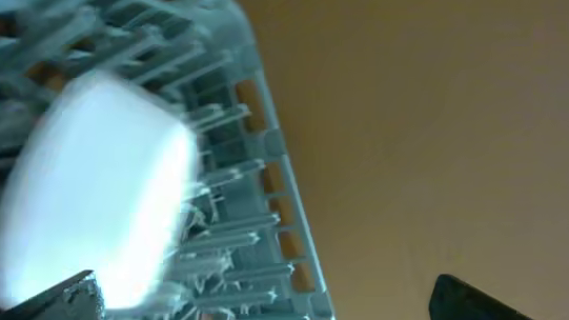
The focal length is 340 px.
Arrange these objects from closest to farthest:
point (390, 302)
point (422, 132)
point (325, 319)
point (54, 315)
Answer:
point (54, 315) → point (325, 319) → point (422, 132) → point (390, 302)

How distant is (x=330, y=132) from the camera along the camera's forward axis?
1.546 feet

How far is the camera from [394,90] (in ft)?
1.423

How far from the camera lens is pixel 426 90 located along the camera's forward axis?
1.388 ft

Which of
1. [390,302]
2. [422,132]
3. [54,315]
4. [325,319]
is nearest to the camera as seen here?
[54,315]

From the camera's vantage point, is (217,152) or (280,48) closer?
(217,152)

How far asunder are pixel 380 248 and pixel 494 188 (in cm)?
16.4

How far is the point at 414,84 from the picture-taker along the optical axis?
0.426m

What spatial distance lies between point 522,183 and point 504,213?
42 millimetres

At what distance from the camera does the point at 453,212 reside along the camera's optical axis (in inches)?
17.88

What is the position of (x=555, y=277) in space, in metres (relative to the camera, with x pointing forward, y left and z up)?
(0.440, -0.334, -0.145)

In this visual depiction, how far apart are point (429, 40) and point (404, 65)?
38mm

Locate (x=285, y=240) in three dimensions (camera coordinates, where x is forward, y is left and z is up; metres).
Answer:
(0.391, -0.001, -0.092)

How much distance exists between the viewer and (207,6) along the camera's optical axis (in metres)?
0.331

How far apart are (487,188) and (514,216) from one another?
0.154 ft

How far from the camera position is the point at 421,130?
43.7 cm

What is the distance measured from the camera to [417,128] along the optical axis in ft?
1.438

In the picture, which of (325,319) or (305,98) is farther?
(305,98)

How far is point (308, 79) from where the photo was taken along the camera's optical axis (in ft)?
1.515

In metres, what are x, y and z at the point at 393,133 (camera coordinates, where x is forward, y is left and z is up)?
(0.448, -0.139, 0.034)

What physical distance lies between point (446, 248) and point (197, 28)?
0.418m

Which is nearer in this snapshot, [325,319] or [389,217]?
[325,319]

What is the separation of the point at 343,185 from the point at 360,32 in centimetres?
20.2
